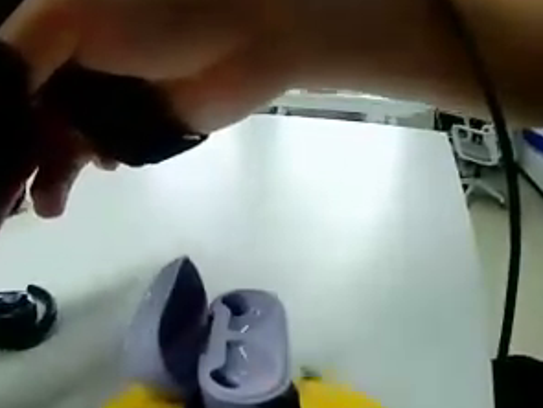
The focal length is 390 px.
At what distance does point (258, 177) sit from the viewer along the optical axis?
38.8 centimetres

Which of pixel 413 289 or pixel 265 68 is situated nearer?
pixel 265 68

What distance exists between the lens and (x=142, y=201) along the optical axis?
1.026 ft

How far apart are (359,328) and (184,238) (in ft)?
0.428

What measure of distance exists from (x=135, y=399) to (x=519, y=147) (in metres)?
4.150

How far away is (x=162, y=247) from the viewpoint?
0.231 metres

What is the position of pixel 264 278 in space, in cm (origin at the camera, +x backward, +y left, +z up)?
(-20.2, 0.4, -3.9)

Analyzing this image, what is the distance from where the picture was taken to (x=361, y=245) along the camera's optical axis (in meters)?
0.244

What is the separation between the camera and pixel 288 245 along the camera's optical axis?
0.242 m

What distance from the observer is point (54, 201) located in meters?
0.139

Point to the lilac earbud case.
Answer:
[219, 355]

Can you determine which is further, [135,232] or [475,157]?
[475,157]

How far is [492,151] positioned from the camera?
2.569m

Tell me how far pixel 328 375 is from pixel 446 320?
0.227 ft

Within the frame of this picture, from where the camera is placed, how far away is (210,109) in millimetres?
130

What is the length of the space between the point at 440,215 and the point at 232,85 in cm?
23.7

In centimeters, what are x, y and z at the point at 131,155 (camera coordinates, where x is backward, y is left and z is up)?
(-13.4, 5.0, 1.8)

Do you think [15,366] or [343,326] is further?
[343,326]
